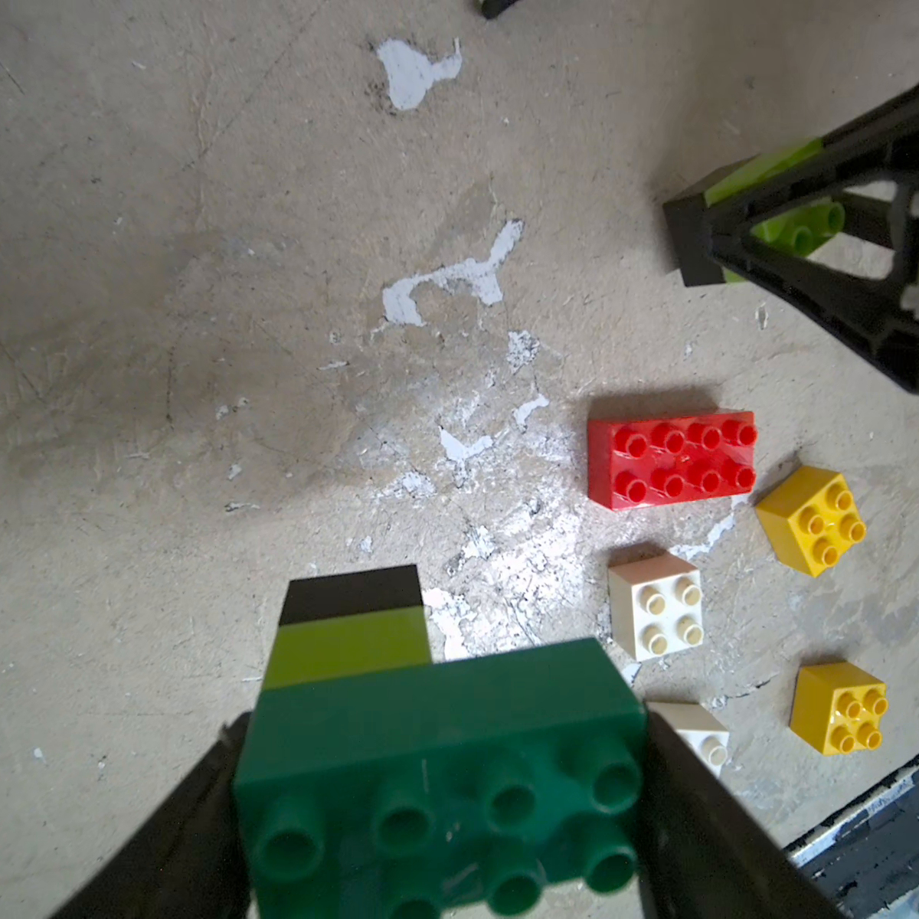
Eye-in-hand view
Suppose the black brick at 351,596 and the dark green lego brick at 436,717 were aligned directly in front of the lens, one behind the other. Which would be hidden, the dark green lego brick at 436,717 or the black brick at 351,596?
The black brick.
In a depth map from this camera where larger values mean farther, would the dark green lego brick at 436,717 have a larger value than the black brick at 351,596?
No.
